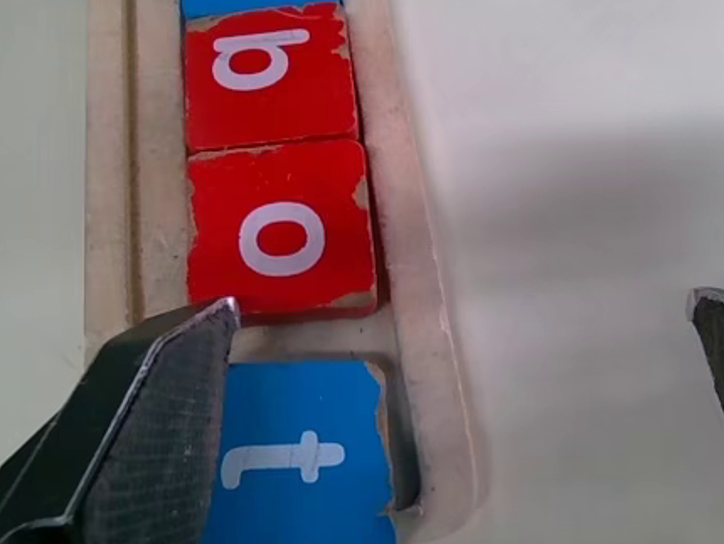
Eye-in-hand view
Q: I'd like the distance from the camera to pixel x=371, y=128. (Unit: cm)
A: roughly 12.9 centimeters
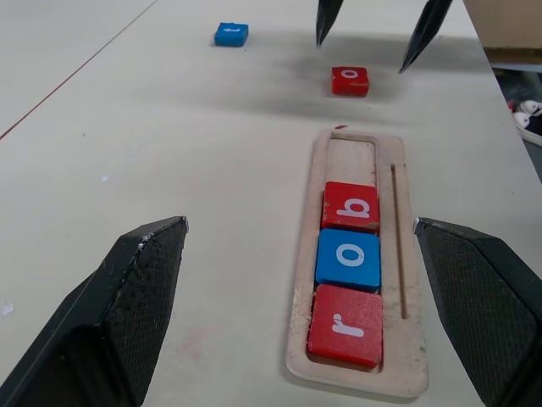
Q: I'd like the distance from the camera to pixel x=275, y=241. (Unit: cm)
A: roughly 18.4 centimeters
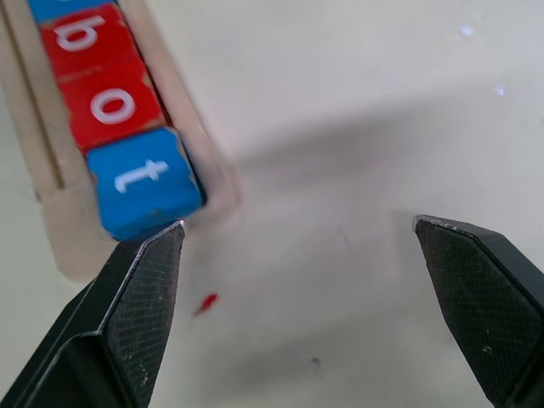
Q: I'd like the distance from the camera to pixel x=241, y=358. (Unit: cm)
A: roughly 10.3 centimeters
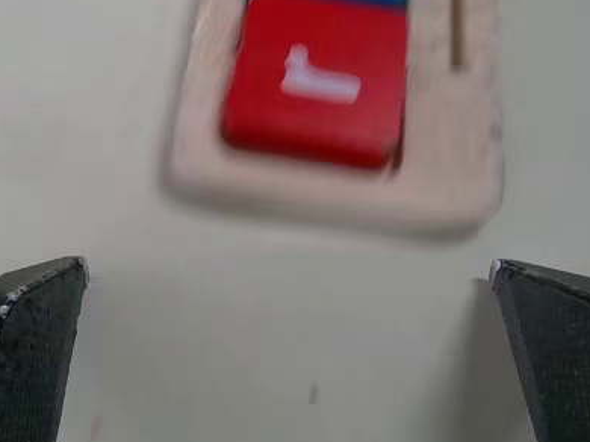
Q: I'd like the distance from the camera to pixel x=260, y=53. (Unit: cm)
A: roughly 10.6 centimeters
